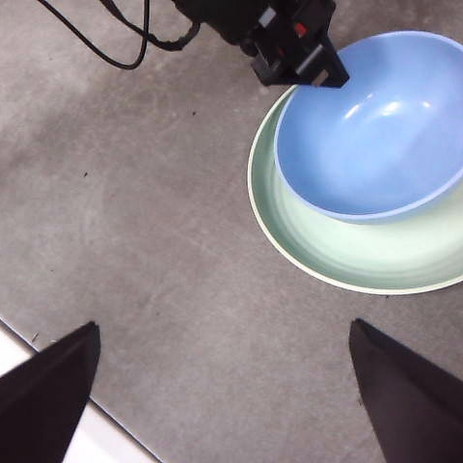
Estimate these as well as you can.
[request] Where, right or left, would the plate at (391, 255) be in a top-bottom flipped copy of the picture?
[reply] right
[request] If the bowl at (381, 126) were slid straight up to the top edge of the photo, would it still be in the right half?
[reply] yes
